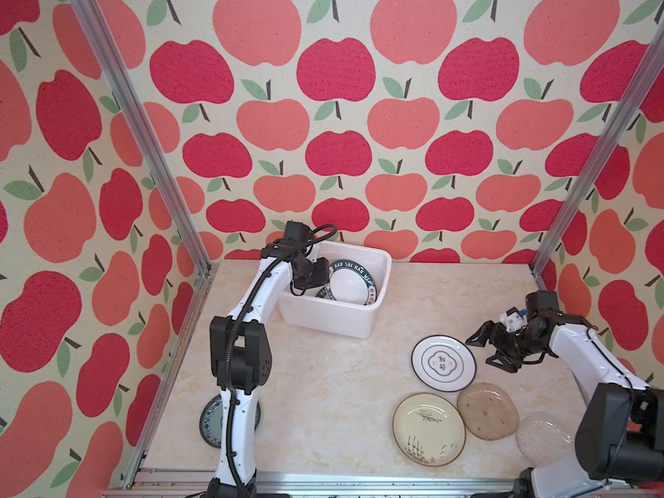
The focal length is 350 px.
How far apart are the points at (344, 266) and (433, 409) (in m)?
0.477
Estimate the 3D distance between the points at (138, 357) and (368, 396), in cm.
60.0
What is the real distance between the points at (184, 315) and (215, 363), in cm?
64.0
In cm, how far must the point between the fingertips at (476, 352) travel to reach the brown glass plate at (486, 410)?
15.8
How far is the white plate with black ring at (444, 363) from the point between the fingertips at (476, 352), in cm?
11.9
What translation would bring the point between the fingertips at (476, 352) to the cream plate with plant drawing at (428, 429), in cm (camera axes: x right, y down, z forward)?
-12.9, 18.5, -3.1
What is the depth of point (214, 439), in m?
0.851
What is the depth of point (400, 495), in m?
0.790
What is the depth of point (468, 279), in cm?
119.5
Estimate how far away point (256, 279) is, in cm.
67.8
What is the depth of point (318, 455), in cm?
83.4
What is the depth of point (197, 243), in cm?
119.1
